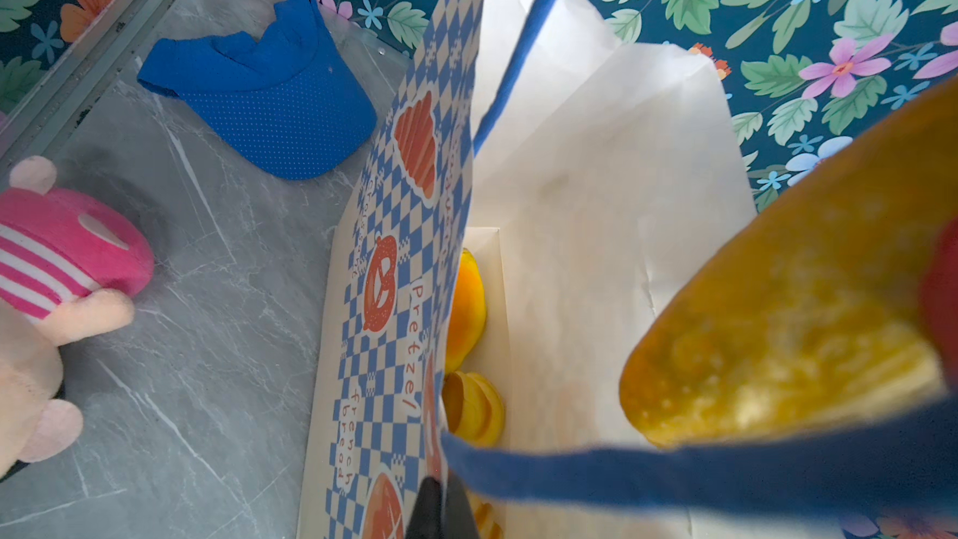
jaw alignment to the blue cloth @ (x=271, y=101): left 16.5 cm; up 8.0 cm
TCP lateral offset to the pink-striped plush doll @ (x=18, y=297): left 24.8 cm
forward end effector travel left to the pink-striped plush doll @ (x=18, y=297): 12.8 cm
